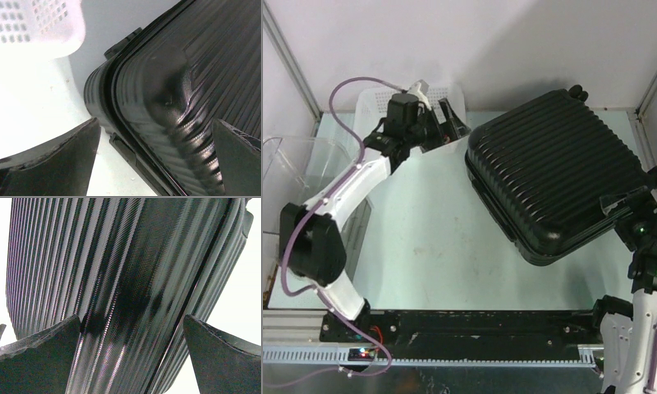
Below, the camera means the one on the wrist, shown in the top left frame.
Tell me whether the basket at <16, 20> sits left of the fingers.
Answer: yes
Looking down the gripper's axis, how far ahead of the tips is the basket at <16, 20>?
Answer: 194 mm
